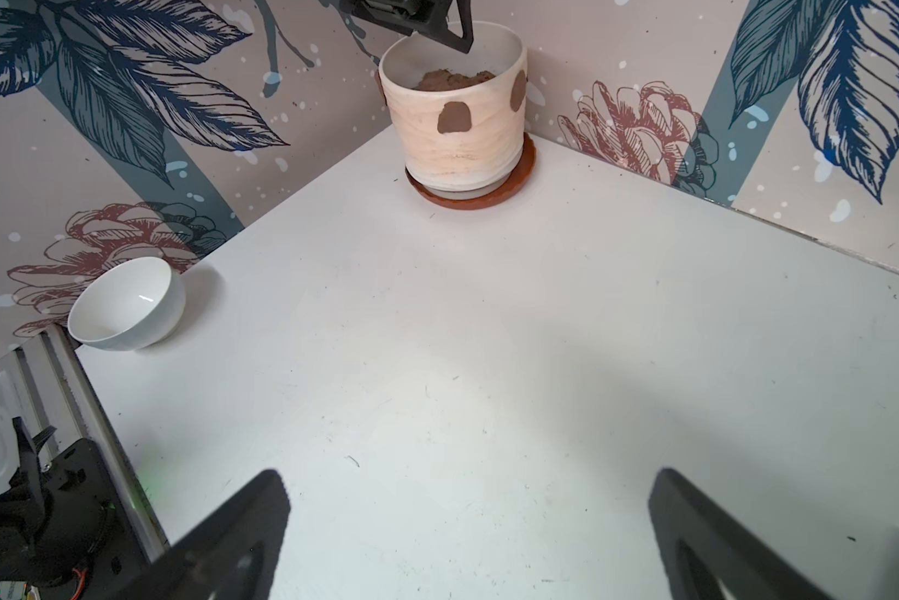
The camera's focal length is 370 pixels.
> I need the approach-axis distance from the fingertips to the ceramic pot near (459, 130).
Roughly 43.9 cm
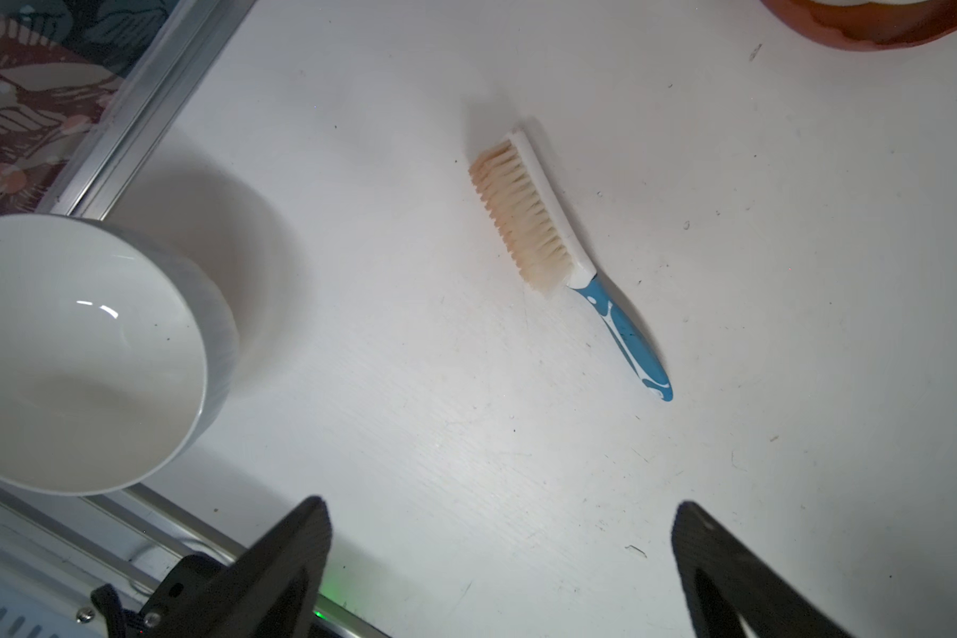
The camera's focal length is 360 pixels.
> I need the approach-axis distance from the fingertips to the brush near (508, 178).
Roughly 14.5 cm
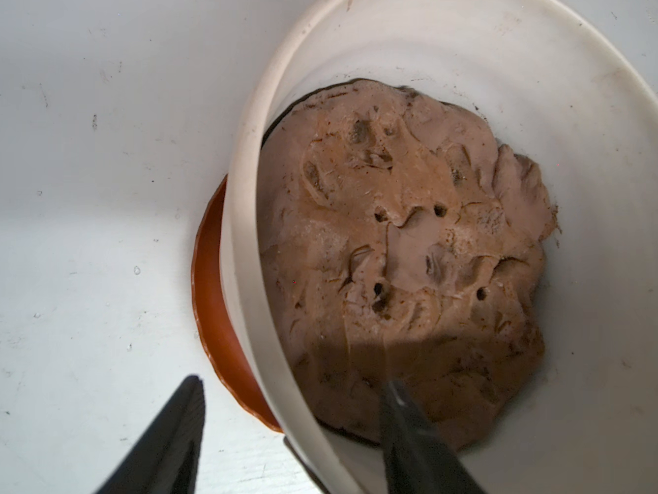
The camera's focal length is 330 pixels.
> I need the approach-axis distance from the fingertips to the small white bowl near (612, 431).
Roughly 2.0 cm
